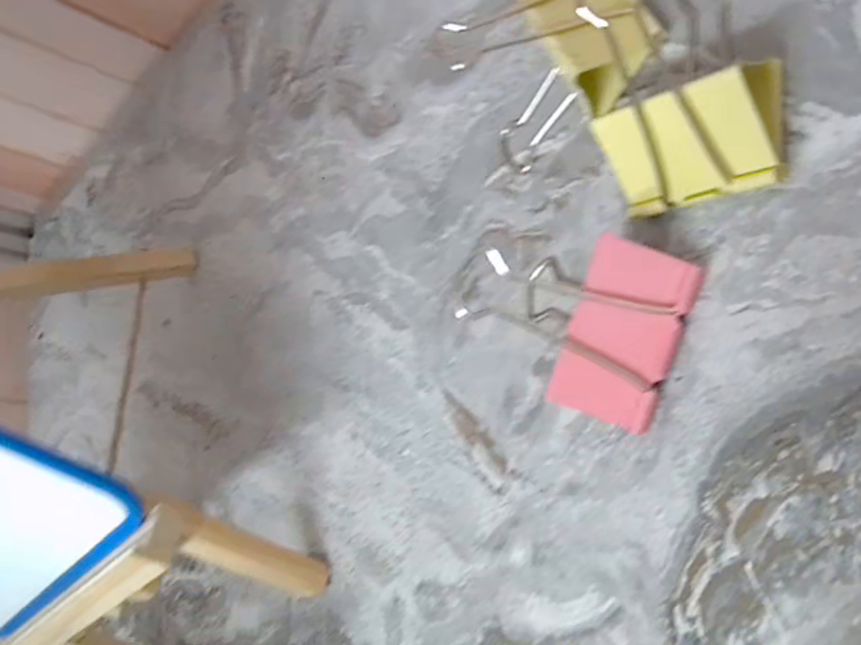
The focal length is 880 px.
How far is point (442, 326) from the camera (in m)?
0.35
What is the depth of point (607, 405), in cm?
27.2
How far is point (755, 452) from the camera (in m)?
0.25
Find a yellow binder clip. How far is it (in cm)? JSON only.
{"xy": [694, 141], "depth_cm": 25.3}
